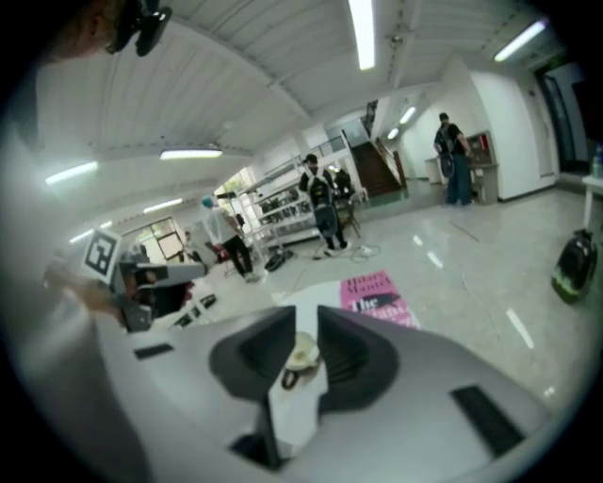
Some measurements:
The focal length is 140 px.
checking depth order, point x=259, y=286 or point x=403, y=242 nearer the camera?

Point x=403, y=242.

0.8 meters: is point x=423, y=255 farther than that from the camera? Reply YES or NO.

YES

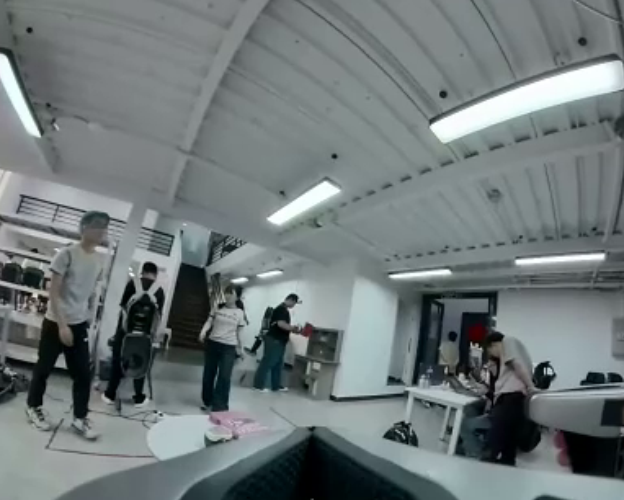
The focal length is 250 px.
checking depth order, point x=275, y=147 or point x=252, y=188 nearer the camera?

Point x=275, y=147.

1.7 meters: is point x=373, y=430 farther than that from the camera? Reply YES or NO.

YES

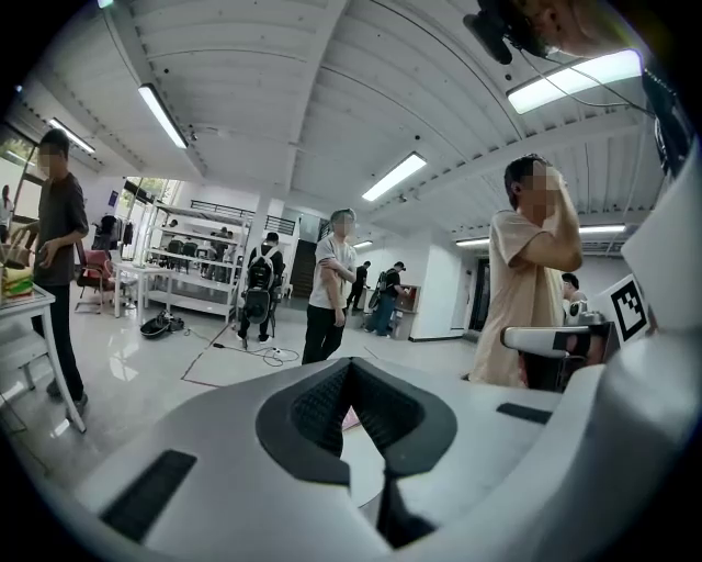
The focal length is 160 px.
checking depth order, point x=427, y=260 or point x=336, y=256 nearer the camera?

Point x=336, y=256.

5 meters: is point x=226, y=330 farther than that from the camera? Reply YES or NO.

NO

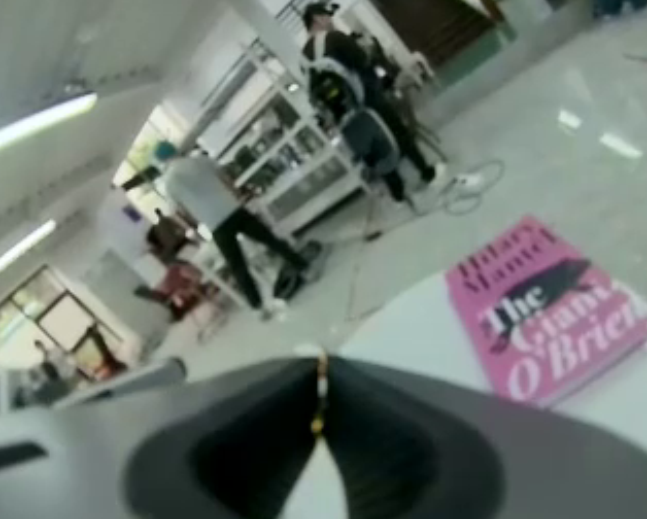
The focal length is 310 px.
checking depth order, point x=155, y=338 or point x=101, y=392 nearer the camera?

Point x=101, y=392.

0.6 meters: is point x=563, y=122 farther than that from the camera? Reply YES or NO.

YES

